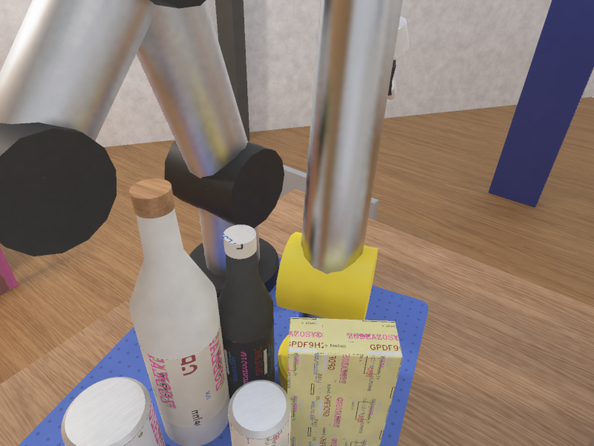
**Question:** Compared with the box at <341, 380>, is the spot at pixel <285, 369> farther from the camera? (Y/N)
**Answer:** Y

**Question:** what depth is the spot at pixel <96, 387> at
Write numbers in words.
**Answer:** fifteen inches

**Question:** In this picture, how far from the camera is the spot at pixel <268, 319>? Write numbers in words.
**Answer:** seventeen inches

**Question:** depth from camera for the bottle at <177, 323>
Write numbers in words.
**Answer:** fourteen inches

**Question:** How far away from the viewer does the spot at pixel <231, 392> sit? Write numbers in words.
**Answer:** nineteen inches

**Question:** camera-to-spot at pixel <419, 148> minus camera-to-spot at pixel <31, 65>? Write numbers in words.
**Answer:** ninety-eight inches

